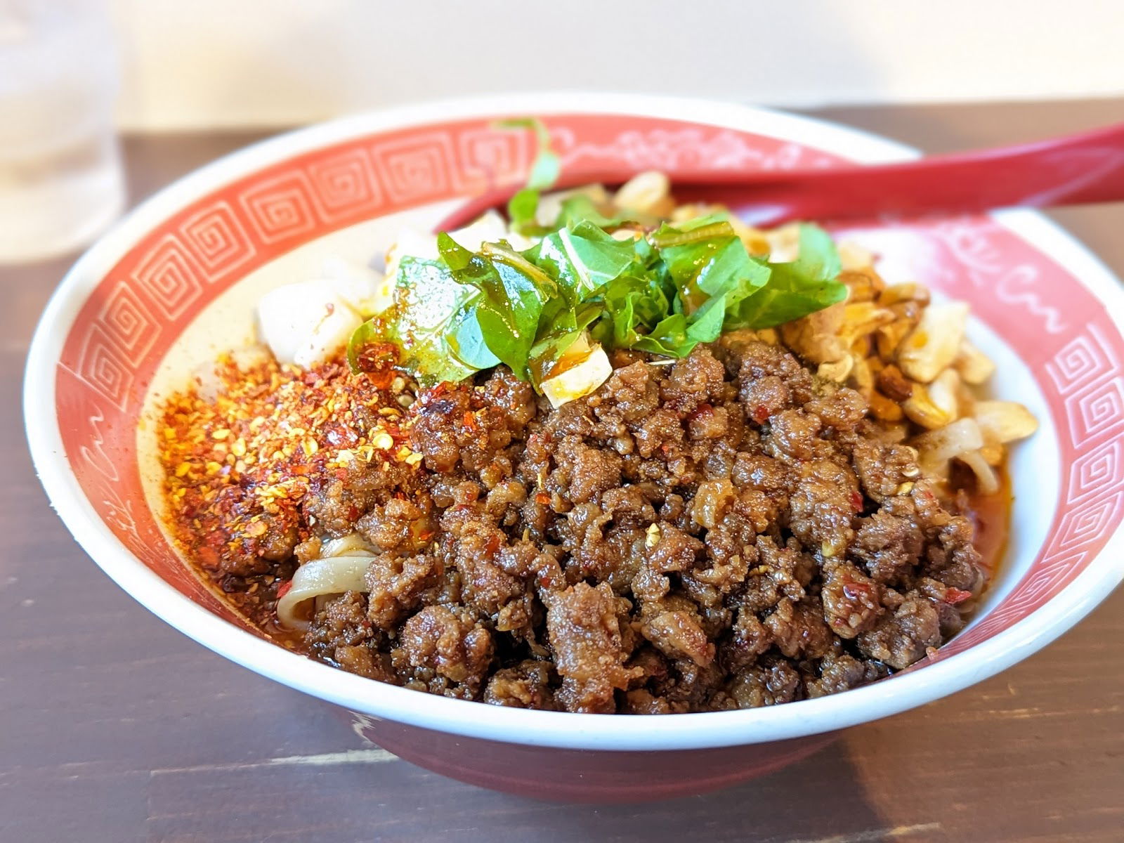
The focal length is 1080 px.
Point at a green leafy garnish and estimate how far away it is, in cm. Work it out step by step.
Position in the image: (590, 289)
Endpoints: (357, 329), (837, 262)
Apparent size = sqrt((837 - 357)^2 + (329 - 262)^2) = 485 px
Real size: about 8.3 cm
Depth = focal length * real size / apparent size = 1080 * 8.3 / 485 = 18.5 cm
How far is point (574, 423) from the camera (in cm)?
17.8
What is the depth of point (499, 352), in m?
0.18
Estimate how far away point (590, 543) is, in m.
0.17
